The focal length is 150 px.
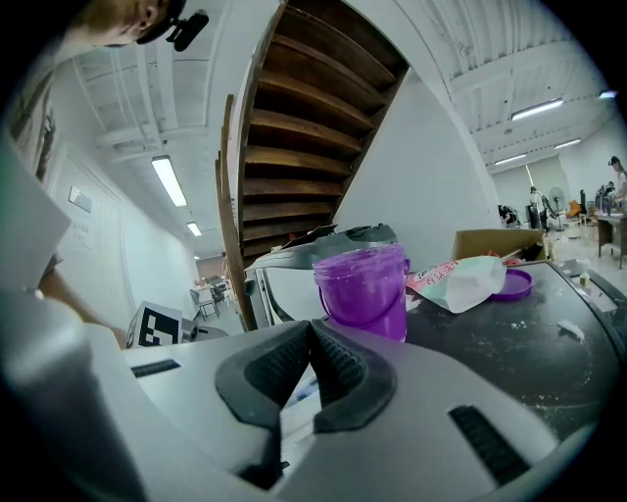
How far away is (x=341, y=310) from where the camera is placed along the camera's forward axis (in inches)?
8.67

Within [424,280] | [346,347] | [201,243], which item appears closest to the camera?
[346,347]

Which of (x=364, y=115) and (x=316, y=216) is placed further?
(x=316, y=216)

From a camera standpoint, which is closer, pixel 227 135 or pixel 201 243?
pixel 227 135

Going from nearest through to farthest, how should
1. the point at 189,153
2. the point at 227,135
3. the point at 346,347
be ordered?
the point at 346,347, the point at 227,135, the point at 189,153

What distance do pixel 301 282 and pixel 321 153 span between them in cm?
133.0

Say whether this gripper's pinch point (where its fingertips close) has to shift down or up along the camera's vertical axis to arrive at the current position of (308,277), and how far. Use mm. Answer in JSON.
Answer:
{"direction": "down", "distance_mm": 59}

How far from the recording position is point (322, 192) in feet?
5.256

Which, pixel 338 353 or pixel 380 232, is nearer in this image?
pixel 338 353

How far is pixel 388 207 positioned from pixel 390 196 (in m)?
0.111

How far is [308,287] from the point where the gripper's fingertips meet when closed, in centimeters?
46.2

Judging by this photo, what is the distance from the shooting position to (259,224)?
1.605 meters

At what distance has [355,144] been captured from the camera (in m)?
1.336

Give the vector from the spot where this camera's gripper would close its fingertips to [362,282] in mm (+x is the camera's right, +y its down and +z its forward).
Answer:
(72, -7, 86)

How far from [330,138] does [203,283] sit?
15.849 feet

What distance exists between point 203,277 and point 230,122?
14.373 ft

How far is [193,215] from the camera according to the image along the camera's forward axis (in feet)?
9.331

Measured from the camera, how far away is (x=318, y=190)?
1.574 m

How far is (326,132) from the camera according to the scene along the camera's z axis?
1110 millimetres

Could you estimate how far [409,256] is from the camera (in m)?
1.323

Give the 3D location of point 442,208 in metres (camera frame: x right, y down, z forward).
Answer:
(1.085, -0.345, 1.006)

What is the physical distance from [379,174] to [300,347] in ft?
5.499

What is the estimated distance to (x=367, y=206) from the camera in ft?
5.162

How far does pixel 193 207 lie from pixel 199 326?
3.496 meters

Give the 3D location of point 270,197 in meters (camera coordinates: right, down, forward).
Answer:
(-0.430, -0.499, 1.362)

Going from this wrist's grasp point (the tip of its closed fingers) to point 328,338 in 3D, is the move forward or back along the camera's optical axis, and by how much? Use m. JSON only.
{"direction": "back", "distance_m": 0.021}

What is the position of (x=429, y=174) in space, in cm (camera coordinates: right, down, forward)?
(99.6, -65.0, 101.3)
